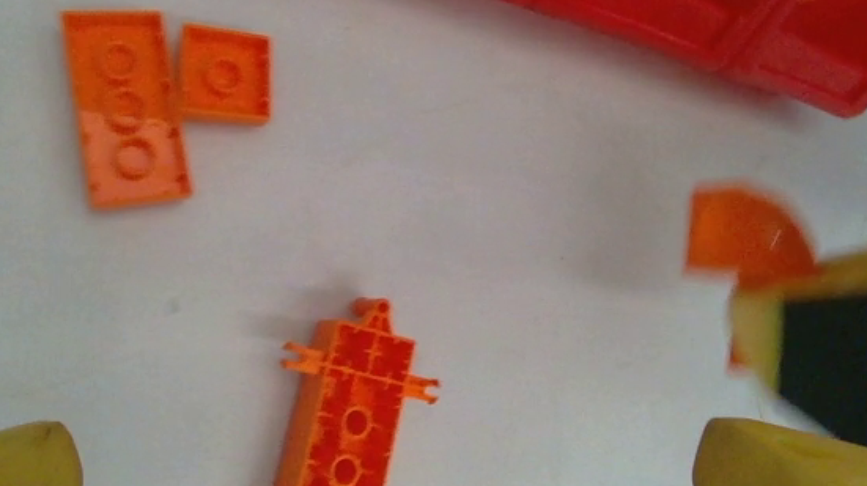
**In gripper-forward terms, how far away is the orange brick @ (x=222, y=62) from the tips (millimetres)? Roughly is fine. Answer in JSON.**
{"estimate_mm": 152}

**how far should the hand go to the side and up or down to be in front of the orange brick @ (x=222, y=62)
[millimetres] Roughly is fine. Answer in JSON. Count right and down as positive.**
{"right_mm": -57, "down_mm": -28}

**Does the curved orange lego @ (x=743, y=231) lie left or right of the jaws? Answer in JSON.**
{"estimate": "right"}

